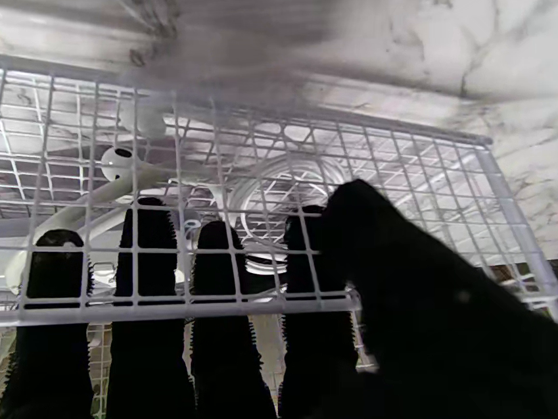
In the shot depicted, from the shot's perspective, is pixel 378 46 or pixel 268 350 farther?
pixel 268 350

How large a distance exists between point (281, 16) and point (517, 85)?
0.436 feet

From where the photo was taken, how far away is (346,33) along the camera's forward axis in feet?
0.47

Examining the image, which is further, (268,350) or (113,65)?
(268,350)

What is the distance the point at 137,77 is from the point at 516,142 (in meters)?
0.23

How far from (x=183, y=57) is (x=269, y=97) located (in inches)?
1.78

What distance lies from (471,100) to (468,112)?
1.1 cm

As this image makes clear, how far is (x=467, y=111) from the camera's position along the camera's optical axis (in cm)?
20.8

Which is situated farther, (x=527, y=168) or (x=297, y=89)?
(x=527, y=168)

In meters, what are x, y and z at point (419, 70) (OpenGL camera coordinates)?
(0.062, 0.062, -0.172)

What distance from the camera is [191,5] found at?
11.9 centimetres

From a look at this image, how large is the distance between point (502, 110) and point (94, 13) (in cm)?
20.7

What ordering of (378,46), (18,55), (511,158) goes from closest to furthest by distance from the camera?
(18,55) → (378,46) → (511,158)

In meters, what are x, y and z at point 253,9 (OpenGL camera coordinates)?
(-0.009, 0.070, -0.126)

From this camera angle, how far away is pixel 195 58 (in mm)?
139

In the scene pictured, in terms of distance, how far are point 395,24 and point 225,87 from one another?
71 mm

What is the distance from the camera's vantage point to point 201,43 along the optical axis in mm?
133

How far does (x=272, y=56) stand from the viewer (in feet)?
0.48

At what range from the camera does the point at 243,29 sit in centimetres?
13.2

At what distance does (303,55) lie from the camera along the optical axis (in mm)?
149

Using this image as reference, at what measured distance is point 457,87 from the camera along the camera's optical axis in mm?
188

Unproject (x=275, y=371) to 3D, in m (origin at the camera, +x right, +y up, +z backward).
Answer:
(-0.008, -0.302, -0.673)

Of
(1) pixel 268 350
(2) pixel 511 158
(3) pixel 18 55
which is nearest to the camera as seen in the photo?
(3) pixel 18 55
